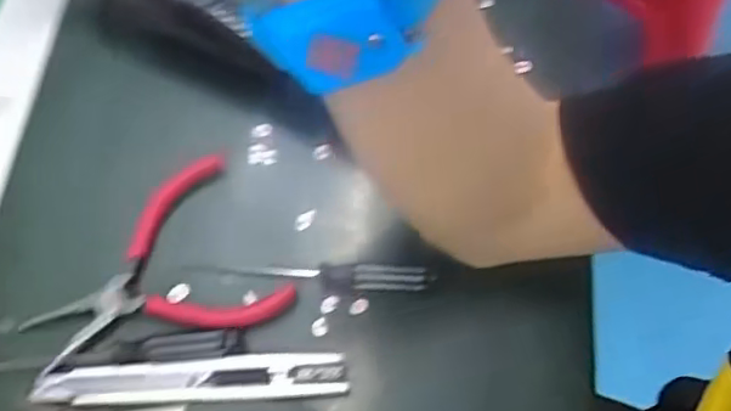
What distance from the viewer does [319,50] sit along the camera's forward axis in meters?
0.205

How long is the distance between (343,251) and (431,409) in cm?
9.1

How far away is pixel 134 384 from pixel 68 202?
0.139 metres

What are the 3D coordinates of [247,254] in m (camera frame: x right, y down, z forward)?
(-0.059, 0.025, 0.364)

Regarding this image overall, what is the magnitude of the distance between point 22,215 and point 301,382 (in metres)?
0.200

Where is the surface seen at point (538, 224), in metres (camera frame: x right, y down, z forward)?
(0.073, 0.008, 0.307)

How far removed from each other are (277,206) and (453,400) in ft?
0.438

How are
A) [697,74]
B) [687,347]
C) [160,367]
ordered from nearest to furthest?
[697,74] < [160,367] < [687,347]

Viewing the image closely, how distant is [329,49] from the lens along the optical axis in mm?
204

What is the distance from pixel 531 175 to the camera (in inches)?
11.38

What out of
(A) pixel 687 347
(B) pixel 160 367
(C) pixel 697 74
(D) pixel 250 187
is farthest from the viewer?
(A) pixel 687 347

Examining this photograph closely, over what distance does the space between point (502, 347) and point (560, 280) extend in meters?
0.045

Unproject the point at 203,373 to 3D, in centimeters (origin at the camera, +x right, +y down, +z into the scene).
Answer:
(-7.5, 7.8, 33.6)

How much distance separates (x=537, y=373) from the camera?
36.9cm

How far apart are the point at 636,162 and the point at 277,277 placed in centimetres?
17.5

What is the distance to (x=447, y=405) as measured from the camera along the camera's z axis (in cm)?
36.6

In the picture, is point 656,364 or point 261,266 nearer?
point 261,266

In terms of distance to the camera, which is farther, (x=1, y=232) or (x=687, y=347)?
(x=687, y=347)

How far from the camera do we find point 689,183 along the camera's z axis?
0.313 m

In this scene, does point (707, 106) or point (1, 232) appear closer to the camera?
point (707, 106)

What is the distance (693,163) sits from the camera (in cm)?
31.2

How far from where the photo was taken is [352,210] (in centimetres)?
37.5

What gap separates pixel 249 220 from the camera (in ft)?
1.224
